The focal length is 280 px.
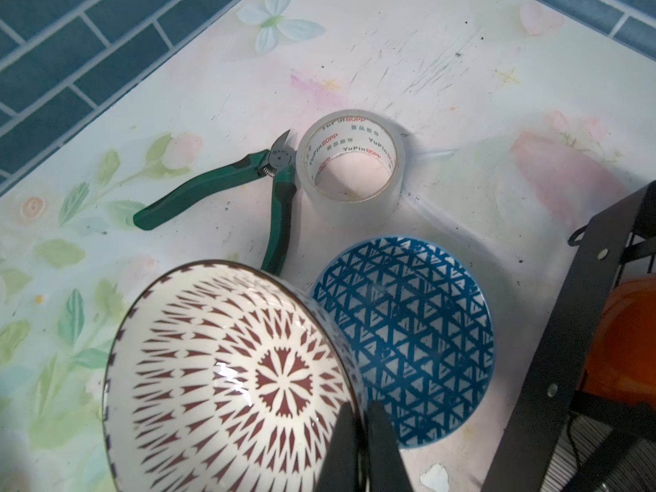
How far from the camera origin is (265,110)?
32.8 centimetres

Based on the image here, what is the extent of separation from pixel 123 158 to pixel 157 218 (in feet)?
0.312

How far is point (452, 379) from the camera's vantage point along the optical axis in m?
0.173

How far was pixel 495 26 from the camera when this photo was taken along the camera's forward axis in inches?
12.66

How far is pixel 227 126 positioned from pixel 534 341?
0.364 meters

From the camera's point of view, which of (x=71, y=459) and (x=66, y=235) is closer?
(x=71, y=459)

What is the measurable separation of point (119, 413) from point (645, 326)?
0.947 ft

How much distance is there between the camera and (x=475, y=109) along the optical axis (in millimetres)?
289

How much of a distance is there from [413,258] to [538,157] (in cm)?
19.2

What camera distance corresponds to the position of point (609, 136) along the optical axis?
25.7 centimetres

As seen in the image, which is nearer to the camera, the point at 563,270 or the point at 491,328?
the point at 491,328

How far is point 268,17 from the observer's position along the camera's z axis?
0.376 m

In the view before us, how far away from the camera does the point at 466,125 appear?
285mm

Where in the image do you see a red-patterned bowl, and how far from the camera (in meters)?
(222,374), 0.149 meters

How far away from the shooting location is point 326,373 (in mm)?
130

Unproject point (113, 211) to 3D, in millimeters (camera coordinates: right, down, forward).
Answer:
(-216, -32, 313)

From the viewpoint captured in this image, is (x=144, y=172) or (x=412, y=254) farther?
(x=144, y=172)

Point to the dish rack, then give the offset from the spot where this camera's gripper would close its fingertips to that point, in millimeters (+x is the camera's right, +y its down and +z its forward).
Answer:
(562, 340), offset (146, 4, 73)

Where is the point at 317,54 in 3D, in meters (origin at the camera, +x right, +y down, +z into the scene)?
(-0.009, -0.214, 0.344)
